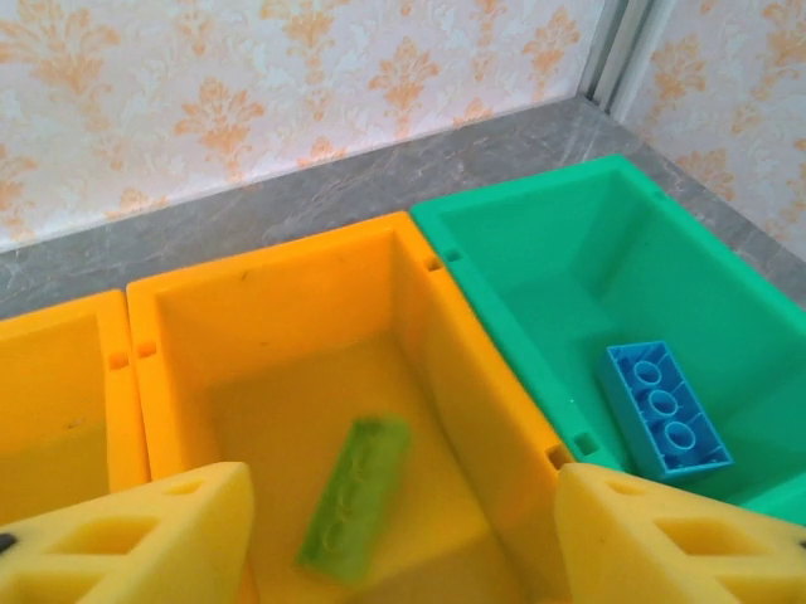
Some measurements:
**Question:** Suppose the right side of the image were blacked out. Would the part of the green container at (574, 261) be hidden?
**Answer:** Yes.

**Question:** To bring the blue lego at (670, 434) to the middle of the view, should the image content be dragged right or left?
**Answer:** Left.

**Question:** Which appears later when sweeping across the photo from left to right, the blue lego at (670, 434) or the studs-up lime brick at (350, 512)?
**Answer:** The blue lego.

